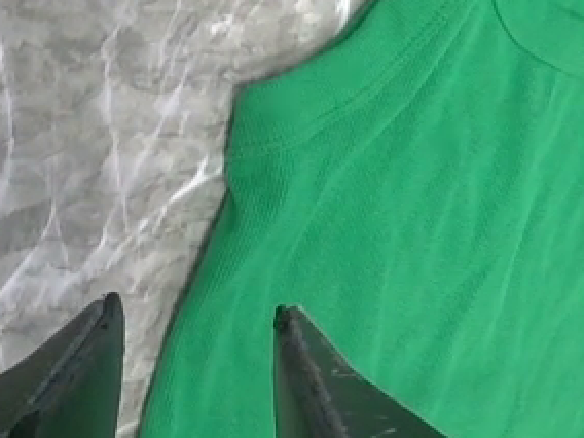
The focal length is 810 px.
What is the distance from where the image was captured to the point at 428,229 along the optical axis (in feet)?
1.143

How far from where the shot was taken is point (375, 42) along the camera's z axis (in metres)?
0.294

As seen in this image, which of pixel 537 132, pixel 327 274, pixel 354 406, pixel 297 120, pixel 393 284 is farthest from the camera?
pixel 537 132

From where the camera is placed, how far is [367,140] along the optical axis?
11.88 inches

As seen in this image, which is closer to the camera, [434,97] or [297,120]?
[297,120]

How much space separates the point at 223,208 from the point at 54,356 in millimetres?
179

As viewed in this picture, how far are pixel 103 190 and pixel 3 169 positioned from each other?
34 mm

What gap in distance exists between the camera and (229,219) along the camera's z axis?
0.939ft

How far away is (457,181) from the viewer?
0.349 metres

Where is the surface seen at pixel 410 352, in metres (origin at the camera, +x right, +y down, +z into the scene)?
(0.052, 0.060, 0.364)

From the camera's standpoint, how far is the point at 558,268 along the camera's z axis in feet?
1.353

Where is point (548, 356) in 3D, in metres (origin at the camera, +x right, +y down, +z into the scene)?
(0.133, 0.072, 0.429)

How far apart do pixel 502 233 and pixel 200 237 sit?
156mm

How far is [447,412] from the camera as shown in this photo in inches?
15.35

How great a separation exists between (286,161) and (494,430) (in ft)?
0.689

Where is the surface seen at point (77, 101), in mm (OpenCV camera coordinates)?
(-67, -37, 248)

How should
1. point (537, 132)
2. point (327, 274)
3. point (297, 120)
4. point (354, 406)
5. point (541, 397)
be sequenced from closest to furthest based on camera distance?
1. point (354, 406)
2. point (297, 120)
3. point (327, 274)
4. point (537, 132)
5. point (541, 397)

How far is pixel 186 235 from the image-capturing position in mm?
284

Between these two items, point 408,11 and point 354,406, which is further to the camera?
point 408,11

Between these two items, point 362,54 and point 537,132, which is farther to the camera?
point 537,132

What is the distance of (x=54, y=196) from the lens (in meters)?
0.251

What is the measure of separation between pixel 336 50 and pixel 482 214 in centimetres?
11.9
